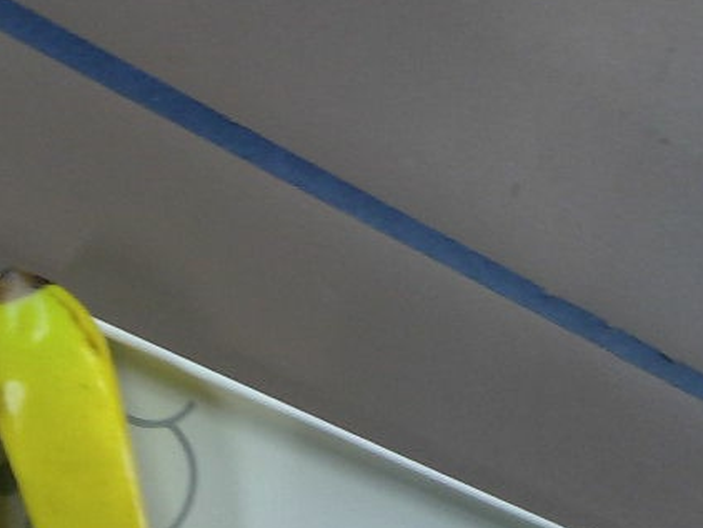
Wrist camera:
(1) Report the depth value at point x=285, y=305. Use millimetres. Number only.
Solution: 258
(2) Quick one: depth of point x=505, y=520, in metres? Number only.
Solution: 0.291
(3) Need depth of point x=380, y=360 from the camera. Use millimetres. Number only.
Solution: 273
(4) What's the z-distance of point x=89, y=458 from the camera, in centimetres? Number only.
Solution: 19.8
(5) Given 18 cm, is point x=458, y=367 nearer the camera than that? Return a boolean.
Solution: False
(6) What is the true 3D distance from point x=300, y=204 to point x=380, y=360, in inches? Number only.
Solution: 2.4
